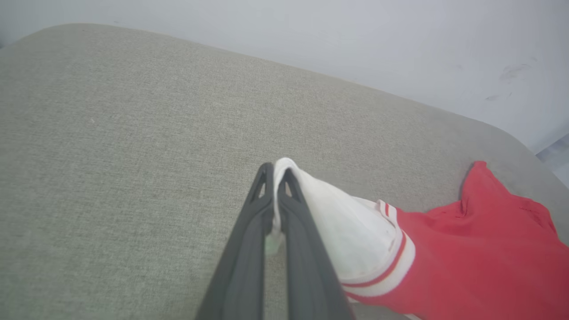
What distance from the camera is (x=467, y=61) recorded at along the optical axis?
0.59m

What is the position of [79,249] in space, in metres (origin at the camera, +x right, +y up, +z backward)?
(-0.139, -0.066, -0.141)

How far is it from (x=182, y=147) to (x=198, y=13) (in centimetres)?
44.0

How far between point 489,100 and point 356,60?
0.50 m

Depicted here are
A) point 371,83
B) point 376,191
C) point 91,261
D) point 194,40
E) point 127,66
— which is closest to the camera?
point 91,261

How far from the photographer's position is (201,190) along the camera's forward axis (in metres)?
0.19

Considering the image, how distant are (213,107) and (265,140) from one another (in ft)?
0.26

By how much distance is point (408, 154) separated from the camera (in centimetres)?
30.8

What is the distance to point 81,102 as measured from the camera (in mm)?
219

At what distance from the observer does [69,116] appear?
203mm

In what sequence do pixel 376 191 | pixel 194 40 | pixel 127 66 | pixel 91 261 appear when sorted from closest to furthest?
pixel 91 261 < pixel 376 191 < pixel 127 66 < pixel 194 40

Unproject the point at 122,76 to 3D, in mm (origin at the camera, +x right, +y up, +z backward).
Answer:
(-199, 96, -262)

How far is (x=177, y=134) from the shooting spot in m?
0.22

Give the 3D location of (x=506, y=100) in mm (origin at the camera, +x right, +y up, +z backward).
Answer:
(756, 178, -691)

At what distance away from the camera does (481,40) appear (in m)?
0.55

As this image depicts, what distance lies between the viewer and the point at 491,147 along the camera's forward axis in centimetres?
42.5

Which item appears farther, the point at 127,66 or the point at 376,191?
the point at 127,66

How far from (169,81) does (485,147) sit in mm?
570

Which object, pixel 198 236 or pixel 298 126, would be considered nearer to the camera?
pixel 198 236

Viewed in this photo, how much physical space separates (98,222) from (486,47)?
88.1 centimetres

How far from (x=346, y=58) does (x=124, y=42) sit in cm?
50.0

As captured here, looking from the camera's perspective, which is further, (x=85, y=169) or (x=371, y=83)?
(x=371, y=83)

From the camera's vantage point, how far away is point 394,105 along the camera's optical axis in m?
0.42
